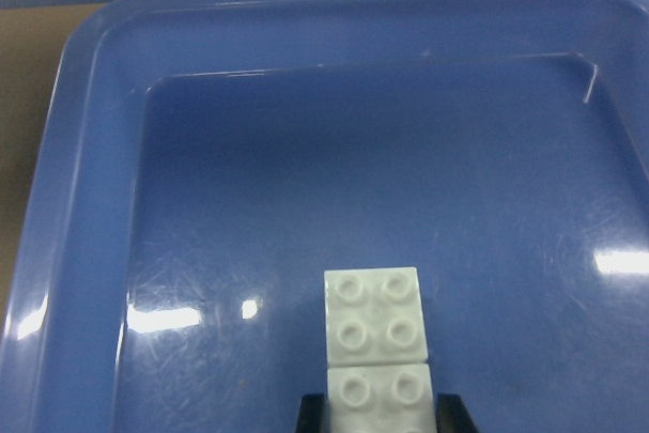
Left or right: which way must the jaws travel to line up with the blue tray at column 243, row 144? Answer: left
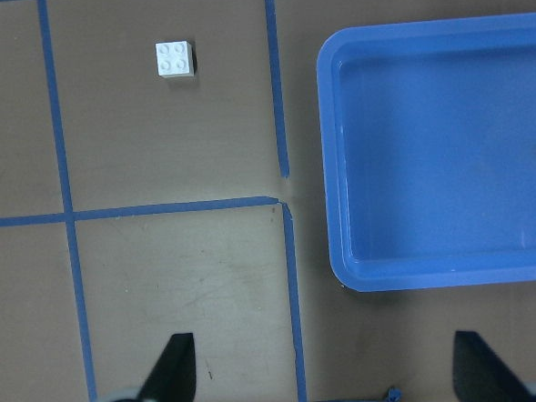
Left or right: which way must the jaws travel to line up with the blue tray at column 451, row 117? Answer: right
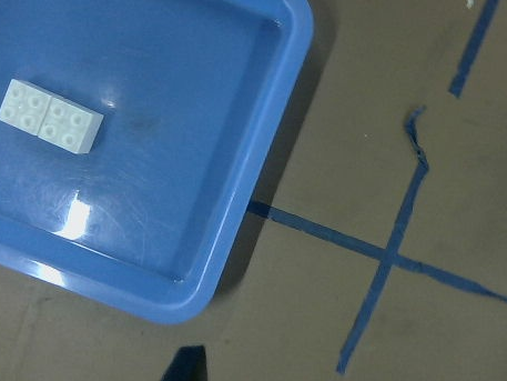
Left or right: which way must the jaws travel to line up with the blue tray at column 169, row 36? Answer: left
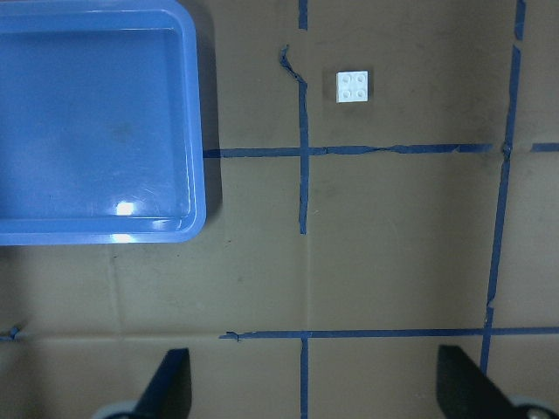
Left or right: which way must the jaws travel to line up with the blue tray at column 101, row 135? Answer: left
